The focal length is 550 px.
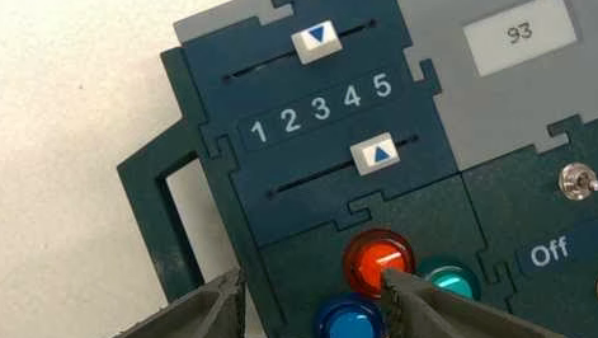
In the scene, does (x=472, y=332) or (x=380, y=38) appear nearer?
(x=472, y=332)

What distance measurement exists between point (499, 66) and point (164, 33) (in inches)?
7.51

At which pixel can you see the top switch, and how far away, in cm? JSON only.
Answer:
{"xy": [577, 182], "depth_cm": 25.3}

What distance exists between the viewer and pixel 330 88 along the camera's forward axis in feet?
0.815

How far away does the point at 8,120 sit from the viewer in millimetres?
323

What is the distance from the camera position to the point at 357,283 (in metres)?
0.242

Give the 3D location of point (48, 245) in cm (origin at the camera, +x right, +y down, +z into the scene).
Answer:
(-15.1, 4.7, 32.4)

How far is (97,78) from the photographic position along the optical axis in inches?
12.90

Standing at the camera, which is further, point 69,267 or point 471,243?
point 69,267

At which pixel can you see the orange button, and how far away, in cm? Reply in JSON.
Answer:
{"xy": [371, 257], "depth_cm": 23.9}

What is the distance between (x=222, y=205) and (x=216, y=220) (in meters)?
0.077

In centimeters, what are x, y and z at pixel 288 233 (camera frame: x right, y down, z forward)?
(-0.5, 2.9, 24.6)

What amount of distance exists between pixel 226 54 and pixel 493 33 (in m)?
0.120

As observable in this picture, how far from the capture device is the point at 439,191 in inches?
9.87

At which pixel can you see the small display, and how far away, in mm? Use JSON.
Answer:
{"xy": [519, 34], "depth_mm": 255}

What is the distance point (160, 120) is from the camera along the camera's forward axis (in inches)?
12.99

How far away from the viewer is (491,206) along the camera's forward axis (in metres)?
0.252

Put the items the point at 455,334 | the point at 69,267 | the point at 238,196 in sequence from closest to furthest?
1. the point at 455,334
2. the point at 238,196
3. the point at 69,267

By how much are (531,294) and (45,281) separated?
0.883 feet

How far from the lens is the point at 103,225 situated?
0.326m
